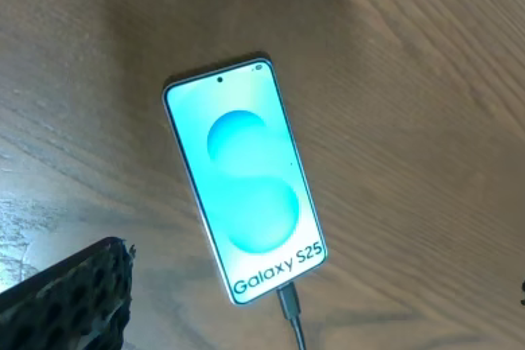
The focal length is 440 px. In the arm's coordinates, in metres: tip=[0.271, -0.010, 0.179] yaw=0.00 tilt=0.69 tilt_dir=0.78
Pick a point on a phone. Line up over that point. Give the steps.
Phone: pixel (225, 108)
Going straight down, the gripper lands at: (166, 170)
Gap right in the image ≈ 0.033 m
Gap up in the image ≈ 0.037 m
Image right, in the arm's axes = (cos(yaw), sin(yaw)) = (cos(0.00), sin(0.00)) = (1.000, 0.000)
Image up, in the arm's axes = (-sin(yaw), cos(yaw)) = (0.000, 1.000)
Move = gap right × image right + gap up × image up = 0.033 × (1.000, 0.000) + 0.037 × (0.000, 1.000) = (0.033, 0.037) m
New position = tip + move = (0.271, -0.010) + (0.033, 0.037) = (0.304, 0.027) m
Length of the move = √(0.033² + 0.037²) = 0.050 m
Lined up before the move (within 0.02 m)? 0.050 ≥ 0.02, so no
